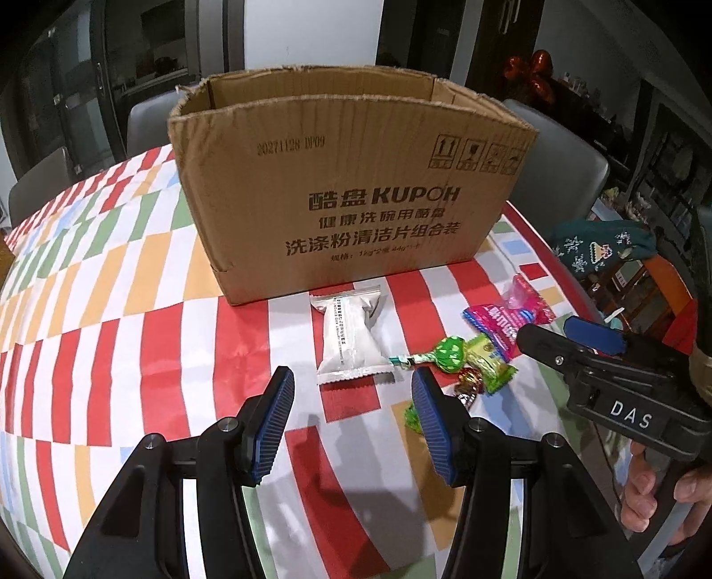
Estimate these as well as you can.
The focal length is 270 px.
### Does the camera see the spot at pixel (284,109) at a greater distance than the spot at pixel (446,354)?
(A) Yes
(B) No
B

### Roughly how far is the spot at pixel (200,209) from the spot at pixel (163,379) in the actual scene?
(A) 51.2 cm
(B) 32.2 cm
(C) 12.8 cm
(D) 20.3 cm
C

### Range to the spot at pixel (275,222)?
(A) 14.9 cm
(B) 81.7 cm
(C) 26.3 cm
(D) 46.3 cm
A

